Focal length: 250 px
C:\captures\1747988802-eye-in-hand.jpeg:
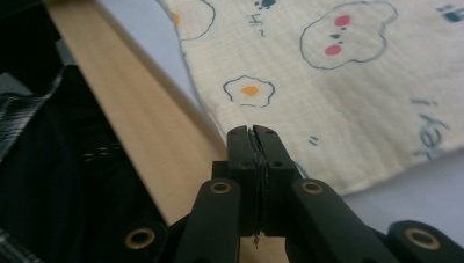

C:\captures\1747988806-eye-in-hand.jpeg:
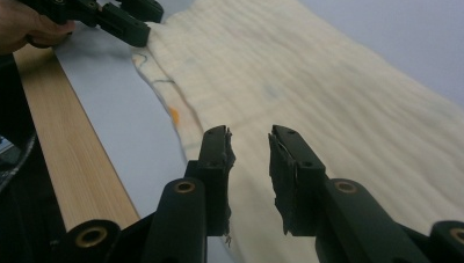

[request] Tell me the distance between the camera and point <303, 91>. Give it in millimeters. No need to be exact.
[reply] ~186 millimetres
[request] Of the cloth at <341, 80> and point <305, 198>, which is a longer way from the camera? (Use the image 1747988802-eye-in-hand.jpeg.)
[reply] the cloth at <341, 80>
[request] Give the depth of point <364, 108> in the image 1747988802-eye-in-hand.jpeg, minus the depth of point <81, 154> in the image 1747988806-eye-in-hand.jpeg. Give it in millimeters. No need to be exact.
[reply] -70 millimetres
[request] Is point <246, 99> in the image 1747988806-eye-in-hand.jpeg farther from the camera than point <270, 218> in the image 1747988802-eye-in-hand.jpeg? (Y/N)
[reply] Y
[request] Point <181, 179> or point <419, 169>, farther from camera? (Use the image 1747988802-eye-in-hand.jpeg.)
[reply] point <181, 179>
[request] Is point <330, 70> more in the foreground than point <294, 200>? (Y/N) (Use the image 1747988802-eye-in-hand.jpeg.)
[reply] N
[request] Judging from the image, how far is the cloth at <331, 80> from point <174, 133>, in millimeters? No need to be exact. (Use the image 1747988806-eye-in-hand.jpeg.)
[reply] ~123 millimetres
